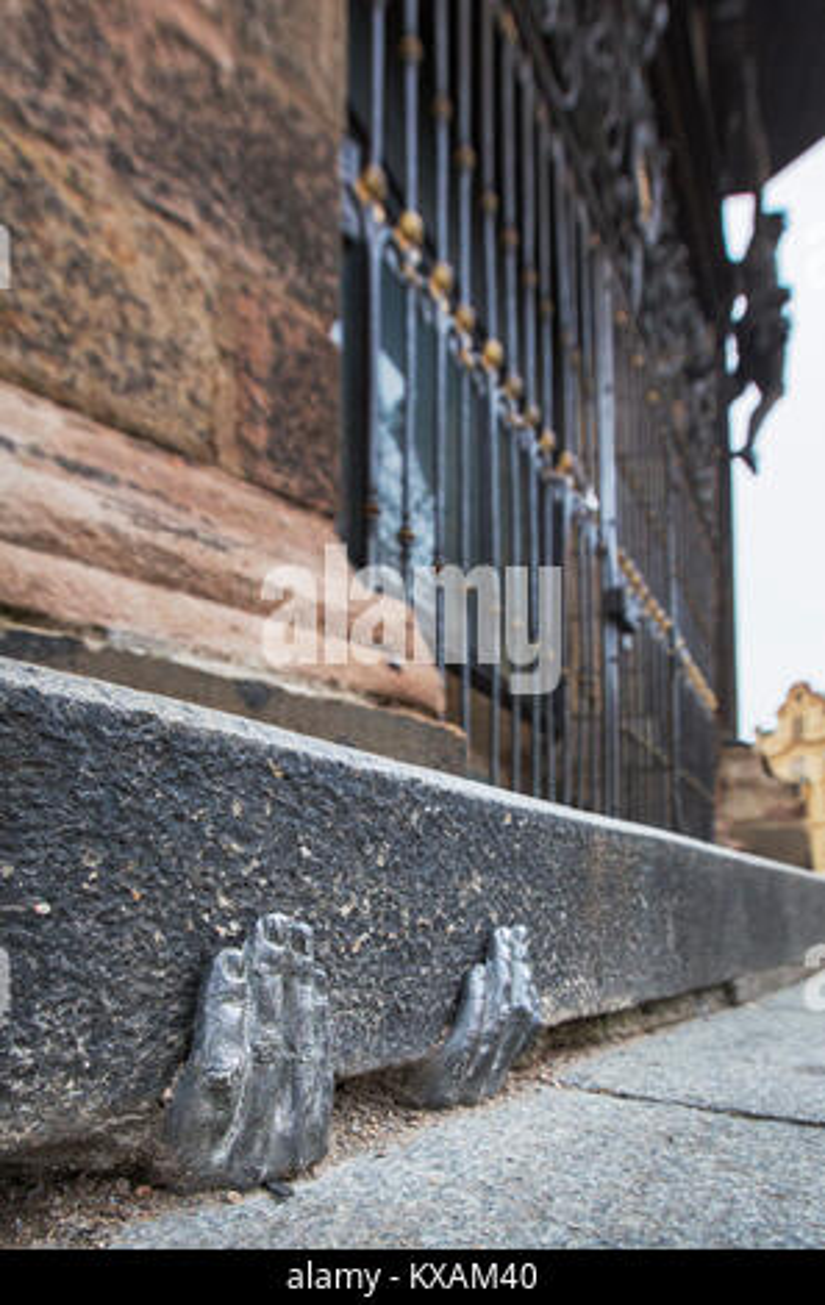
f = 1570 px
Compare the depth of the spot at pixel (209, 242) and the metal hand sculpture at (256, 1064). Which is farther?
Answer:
spot at pixel (209, 242)
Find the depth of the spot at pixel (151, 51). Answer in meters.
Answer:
1.263
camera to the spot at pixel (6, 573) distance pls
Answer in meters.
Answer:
1.115
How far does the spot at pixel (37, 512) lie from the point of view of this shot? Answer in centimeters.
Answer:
114.1
